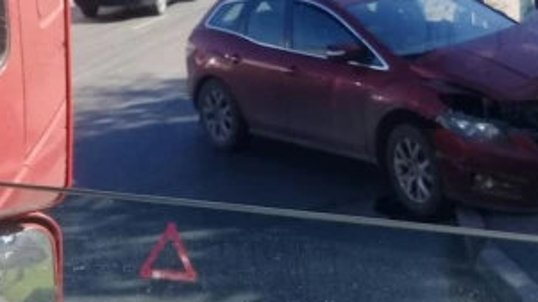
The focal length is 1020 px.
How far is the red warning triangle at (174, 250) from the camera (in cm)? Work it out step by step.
Endpoints: (170, 222), (170, 282)
Real size ≈ 11.6 cm
Apparent size = 282 − 222 = 60 px
Depth = focal length × real size ÷ apparent size = 1020 × 11.6 ÷ 60 = 197.2 cm
